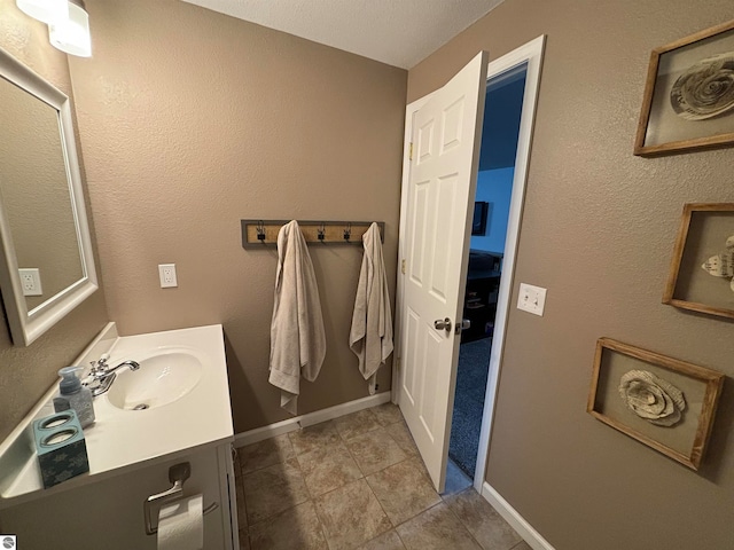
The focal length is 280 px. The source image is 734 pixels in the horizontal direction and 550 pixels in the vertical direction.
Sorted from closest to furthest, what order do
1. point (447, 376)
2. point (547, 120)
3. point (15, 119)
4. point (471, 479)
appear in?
point (15, 119), point (547, 120), point (447, 376), point (471, 479)

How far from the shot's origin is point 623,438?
93 cm

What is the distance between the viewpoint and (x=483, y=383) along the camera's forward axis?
7.96 feet

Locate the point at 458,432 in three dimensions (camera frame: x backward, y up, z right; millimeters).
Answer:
(-1916, -1066, 616)

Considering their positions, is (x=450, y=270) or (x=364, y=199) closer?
(x=450, y=270)

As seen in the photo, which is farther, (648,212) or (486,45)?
(486,45)

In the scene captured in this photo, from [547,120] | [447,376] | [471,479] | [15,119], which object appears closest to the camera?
[15,119]

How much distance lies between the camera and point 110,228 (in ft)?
4.10

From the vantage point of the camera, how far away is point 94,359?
1.10 meters

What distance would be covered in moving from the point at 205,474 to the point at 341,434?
1178 millimetres

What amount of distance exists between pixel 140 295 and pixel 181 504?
38.9 inches

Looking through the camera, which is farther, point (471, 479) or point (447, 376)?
point (471, 479)

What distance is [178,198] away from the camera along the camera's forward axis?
1.33m

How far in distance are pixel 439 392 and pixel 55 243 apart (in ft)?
5.29

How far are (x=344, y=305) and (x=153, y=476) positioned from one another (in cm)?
121

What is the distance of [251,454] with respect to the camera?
5.51 feet

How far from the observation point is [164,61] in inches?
48.0

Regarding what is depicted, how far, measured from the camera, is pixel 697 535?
80 cm

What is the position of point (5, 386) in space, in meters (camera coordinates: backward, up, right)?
(-0.67, -0.26, -0.86)

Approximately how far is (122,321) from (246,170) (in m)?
0.93

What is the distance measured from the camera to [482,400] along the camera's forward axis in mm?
2213

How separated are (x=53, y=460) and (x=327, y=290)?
4.15ft

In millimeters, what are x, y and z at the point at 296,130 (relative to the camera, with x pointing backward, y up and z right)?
(-1502, 769, -374)
